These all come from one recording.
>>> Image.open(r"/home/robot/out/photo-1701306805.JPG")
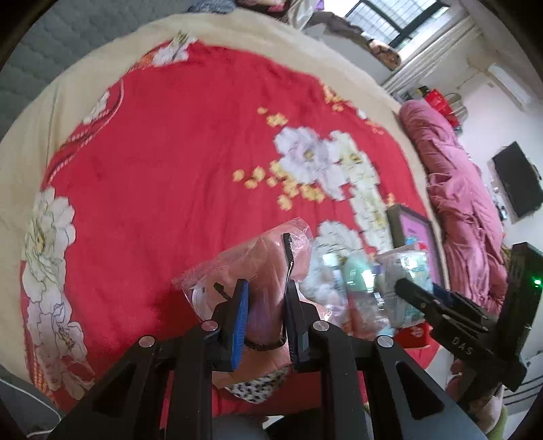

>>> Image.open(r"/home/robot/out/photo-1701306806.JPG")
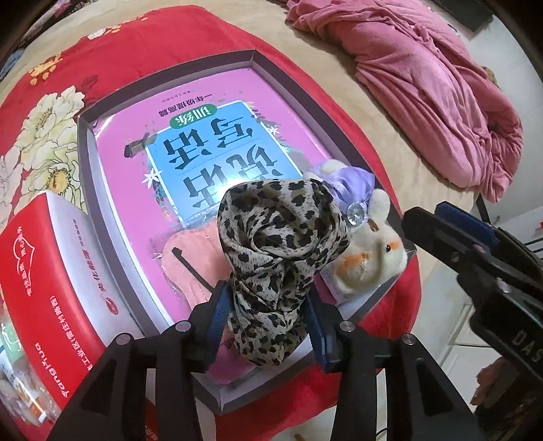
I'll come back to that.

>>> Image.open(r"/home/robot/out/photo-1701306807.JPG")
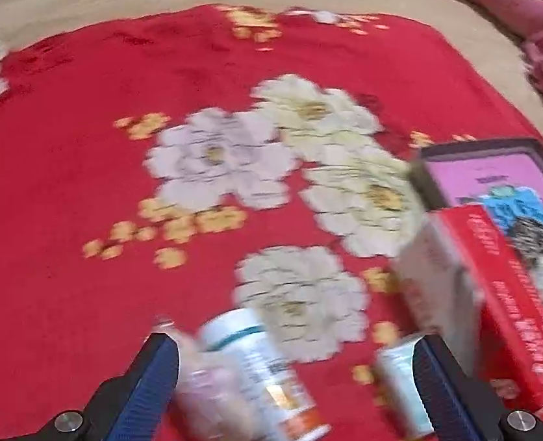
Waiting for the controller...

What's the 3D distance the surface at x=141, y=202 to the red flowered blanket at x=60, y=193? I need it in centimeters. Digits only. 9
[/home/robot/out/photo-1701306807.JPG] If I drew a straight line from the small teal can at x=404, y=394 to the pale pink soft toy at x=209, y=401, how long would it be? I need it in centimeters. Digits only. 14
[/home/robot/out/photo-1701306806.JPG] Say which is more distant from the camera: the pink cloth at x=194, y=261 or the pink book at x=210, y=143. pink book
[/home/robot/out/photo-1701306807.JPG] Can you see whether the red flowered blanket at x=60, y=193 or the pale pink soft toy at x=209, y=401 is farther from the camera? red flowered blanket
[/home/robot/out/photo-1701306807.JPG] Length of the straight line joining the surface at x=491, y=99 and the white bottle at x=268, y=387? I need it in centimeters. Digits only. 58
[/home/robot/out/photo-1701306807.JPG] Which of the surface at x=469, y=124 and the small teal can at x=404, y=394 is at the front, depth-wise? small teal can at x=404, y=394
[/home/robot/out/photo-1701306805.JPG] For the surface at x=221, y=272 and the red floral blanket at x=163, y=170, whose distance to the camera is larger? red floral blanket at x=163, y=170
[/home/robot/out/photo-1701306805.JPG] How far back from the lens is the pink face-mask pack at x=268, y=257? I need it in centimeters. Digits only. 12
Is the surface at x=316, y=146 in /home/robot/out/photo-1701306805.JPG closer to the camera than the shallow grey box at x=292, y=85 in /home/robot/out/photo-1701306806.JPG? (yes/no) no
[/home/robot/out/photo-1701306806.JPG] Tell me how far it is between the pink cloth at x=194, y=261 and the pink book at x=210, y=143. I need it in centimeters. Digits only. 11
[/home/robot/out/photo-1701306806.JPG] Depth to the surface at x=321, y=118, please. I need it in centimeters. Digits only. 19
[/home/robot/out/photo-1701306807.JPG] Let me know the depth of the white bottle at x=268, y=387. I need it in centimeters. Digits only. 25
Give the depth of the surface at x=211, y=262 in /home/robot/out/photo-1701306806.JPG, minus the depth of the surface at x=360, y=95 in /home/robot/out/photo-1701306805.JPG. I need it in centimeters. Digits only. -62
